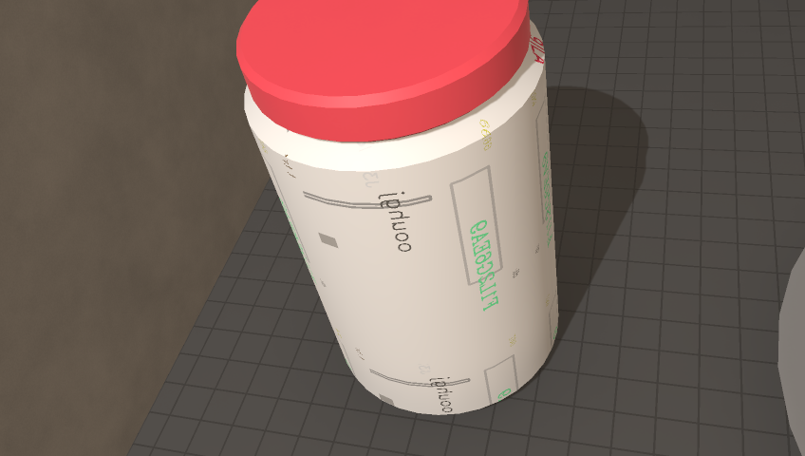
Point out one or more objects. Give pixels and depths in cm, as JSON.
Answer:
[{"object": "jar", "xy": [414, 185], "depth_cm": 20.5}]

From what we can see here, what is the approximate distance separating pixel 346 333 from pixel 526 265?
0.070 m

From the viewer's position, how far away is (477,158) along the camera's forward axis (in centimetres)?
20.6

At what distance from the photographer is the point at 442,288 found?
0.776 feet

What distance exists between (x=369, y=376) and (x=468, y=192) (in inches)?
4.15

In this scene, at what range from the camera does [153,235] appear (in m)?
0.479

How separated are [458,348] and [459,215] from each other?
0.061m

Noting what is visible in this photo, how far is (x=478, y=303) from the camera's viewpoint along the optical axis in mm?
246

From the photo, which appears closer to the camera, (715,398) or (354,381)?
(715,398)

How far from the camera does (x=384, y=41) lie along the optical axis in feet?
0.671

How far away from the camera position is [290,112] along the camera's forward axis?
201mm

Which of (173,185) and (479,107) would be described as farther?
(173,185)

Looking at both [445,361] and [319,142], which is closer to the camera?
[319,142]

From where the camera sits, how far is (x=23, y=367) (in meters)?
0.385

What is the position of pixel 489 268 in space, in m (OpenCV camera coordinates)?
(0.026, 0.012, 0.237)

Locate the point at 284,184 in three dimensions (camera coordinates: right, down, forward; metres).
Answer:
(-0.034, -0.012, 0.225)

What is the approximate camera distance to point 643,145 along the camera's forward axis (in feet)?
1.235

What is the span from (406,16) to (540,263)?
0.096 metres
